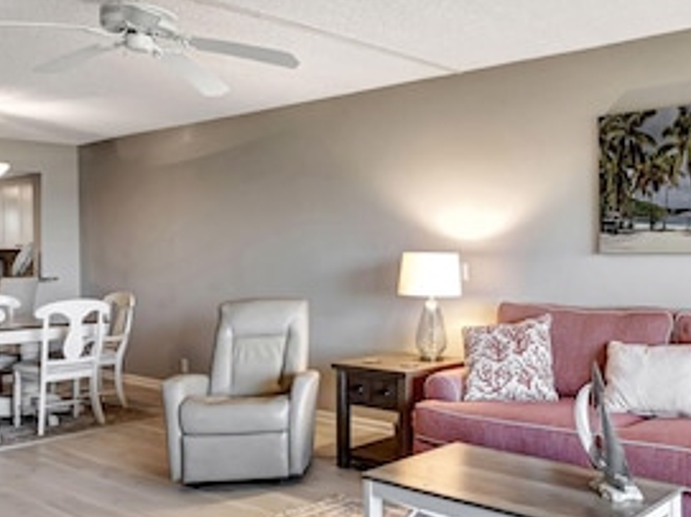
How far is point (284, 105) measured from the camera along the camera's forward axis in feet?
20.1

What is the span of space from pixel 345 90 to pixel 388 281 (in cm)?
141

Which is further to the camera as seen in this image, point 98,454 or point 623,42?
point 98,454

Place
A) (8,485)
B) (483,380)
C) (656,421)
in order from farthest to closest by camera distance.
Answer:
(8,485)
(483,380)
(656,421)

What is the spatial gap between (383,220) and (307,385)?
151 centimetres

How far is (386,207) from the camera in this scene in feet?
17.5

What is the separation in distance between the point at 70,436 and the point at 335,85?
305 cm

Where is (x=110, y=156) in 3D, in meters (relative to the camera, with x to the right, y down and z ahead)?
(-2.23, -1.02, 8.00)

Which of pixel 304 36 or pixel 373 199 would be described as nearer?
pixel 304 36

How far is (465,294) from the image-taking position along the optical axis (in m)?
4.82

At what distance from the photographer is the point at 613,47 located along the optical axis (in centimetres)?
400

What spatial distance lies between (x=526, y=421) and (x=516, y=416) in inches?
3.3

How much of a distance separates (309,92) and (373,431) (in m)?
2.48

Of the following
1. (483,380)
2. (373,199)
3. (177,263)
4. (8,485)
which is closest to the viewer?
(483,380)

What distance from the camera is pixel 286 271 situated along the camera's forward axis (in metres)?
6.11

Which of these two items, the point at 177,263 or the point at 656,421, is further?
the point at 177,263

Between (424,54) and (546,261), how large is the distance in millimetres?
1417

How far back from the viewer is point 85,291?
8.43 m

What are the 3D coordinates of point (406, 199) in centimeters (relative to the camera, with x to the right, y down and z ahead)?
(45, -41, 518)

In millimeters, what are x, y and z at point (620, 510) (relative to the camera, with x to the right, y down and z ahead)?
(865, 791, 2237)

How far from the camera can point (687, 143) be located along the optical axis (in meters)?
3.66

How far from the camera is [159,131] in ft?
24.3

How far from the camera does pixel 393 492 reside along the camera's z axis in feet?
8.82
